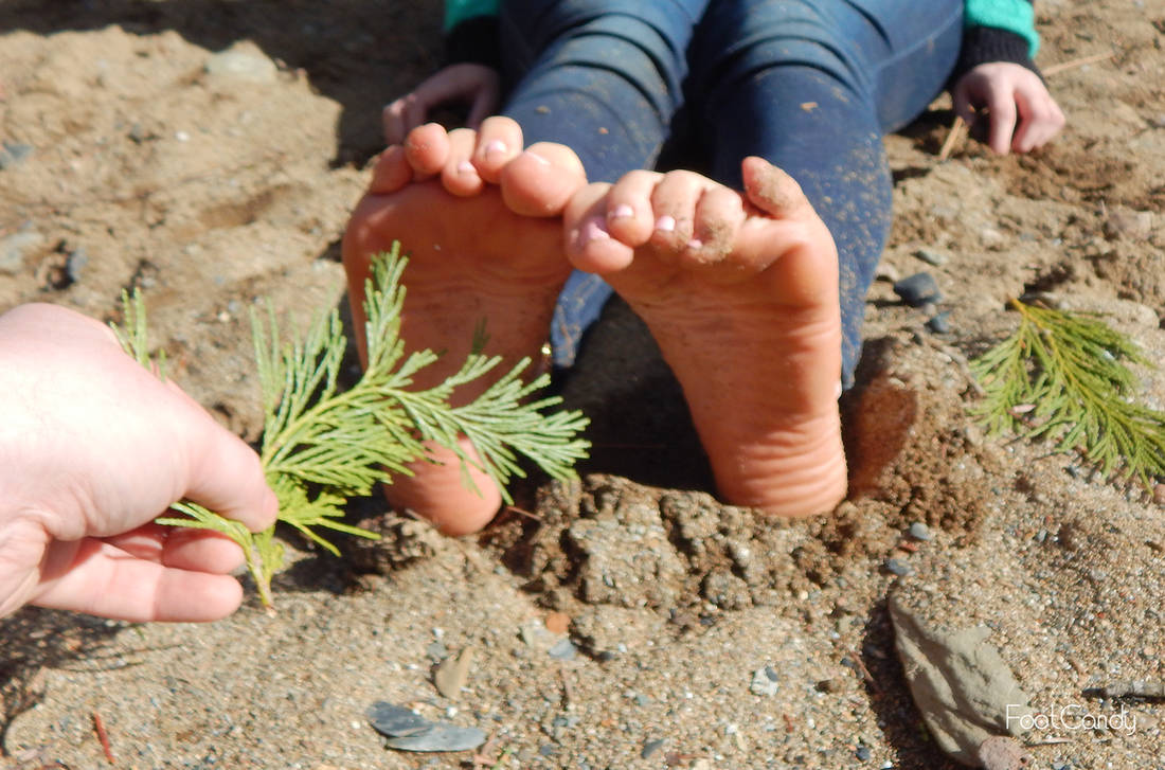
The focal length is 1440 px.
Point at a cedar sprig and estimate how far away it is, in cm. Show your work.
Location: (370, 418)
Endpoints: (128, 352), (575, 411)
Span in the image = √((575 − 128)² + (411 − 352)²) = 451 px
True span ≈ 19.2 cm
Depth = focal length × true span ÷ span in the image = 1440 × 19.2 ÷ 451 = 61.3 cm
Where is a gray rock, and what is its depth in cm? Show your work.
Location: (957, 683)
Endpoints: (890, 594), (998, 734)
Span in the image = √((998 − 890)² + (734 − 594)²) = 177 px
True span ≈ 7.1 cm
Depth = focal length × true span ÷ span in the image = 1440 × 7.1 ÷ 177 = 57.8 cm
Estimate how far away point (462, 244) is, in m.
0.601
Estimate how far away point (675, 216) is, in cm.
54.6
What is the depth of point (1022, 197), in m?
0.834
